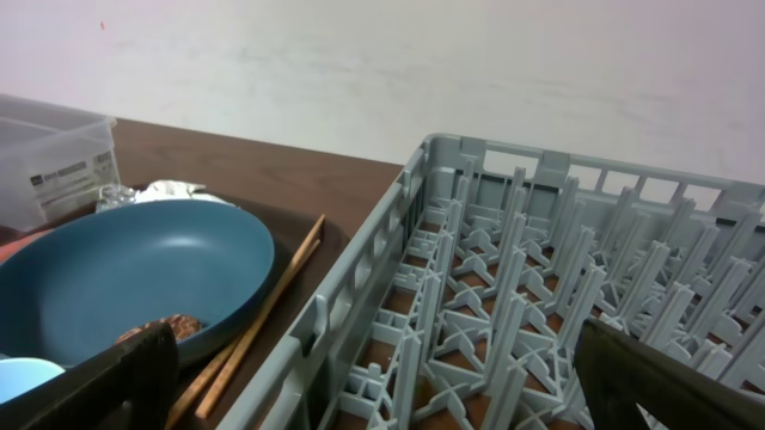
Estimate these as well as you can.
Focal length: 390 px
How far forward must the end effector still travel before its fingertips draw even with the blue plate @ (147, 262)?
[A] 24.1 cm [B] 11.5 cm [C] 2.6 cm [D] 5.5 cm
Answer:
A
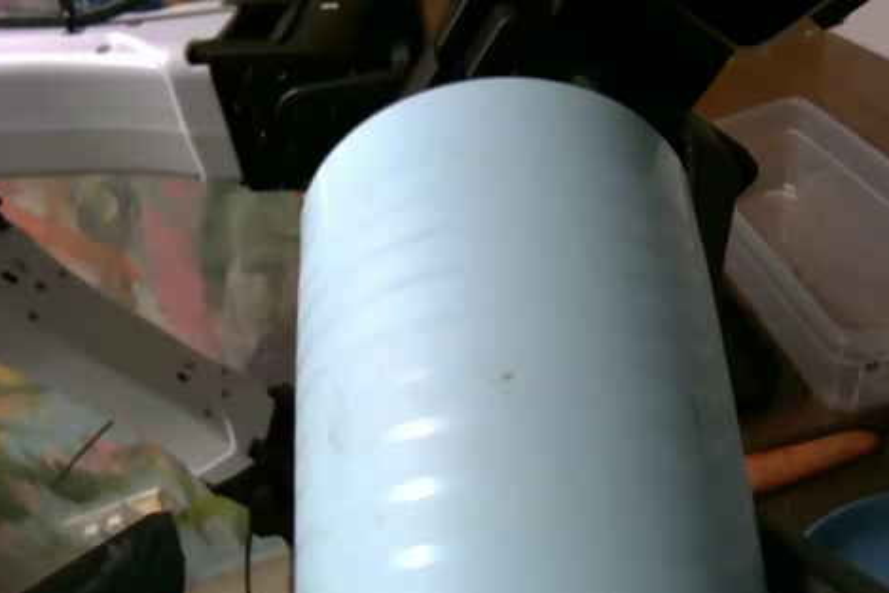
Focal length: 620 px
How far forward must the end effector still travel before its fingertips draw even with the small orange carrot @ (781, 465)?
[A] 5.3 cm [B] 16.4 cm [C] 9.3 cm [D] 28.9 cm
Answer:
D
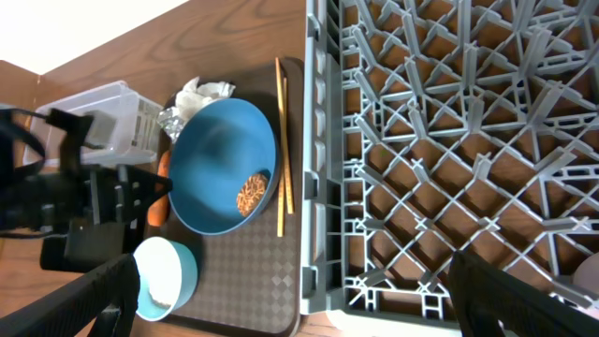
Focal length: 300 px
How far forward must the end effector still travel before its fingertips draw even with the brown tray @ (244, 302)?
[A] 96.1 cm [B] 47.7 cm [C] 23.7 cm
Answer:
C
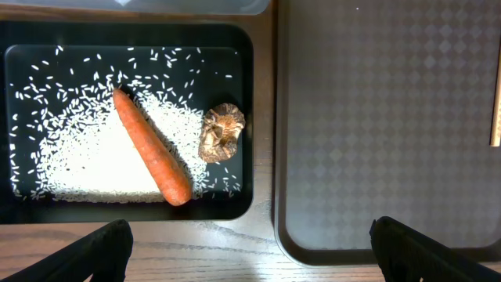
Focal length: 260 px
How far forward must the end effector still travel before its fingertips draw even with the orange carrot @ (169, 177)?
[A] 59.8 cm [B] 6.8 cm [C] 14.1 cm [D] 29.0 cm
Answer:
C
